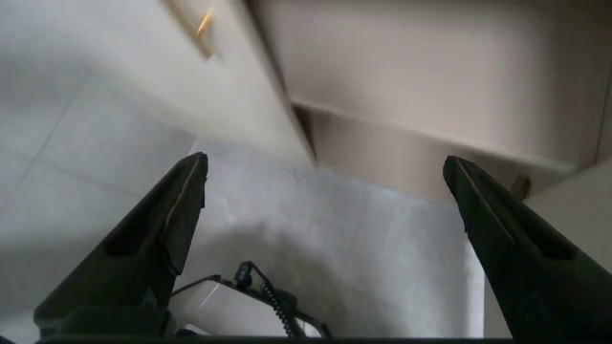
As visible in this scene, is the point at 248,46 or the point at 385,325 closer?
the point at 248,46

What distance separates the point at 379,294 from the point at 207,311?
39.8 cm

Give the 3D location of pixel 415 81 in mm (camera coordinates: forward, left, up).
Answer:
(438, -156, 124)

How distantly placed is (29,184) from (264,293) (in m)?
0.488

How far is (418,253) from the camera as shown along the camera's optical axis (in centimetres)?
76.2

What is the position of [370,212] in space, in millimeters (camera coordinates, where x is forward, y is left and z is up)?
(813, -172, -110)

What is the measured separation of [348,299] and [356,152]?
36.3 cm

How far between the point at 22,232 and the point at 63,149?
0.577 ft

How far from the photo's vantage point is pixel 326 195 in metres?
0.849

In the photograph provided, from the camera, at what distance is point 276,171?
89.4cm

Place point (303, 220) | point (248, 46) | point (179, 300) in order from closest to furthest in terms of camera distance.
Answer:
point (248, 46), point (179, 300), point (303, 220)

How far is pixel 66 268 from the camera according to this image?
0.703 metres

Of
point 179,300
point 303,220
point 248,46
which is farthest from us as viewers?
point 303,220

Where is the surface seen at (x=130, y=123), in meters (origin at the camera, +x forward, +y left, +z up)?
(0.744, 0.413, 0.111)

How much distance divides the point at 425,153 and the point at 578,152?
30.0 centimetres

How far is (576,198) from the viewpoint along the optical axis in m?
0.345

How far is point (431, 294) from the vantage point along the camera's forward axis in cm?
73.0

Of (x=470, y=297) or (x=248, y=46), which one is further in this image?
(x=470, y=297)

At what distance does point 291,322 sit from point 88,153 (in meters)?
0.549

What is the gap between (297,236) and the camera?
32.79 inches

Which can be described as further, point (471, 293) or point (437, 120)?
point (471, 293)

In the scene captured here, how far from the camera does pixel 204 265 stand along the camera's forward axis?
862mm

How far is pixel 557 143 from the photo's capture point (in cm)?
37.5
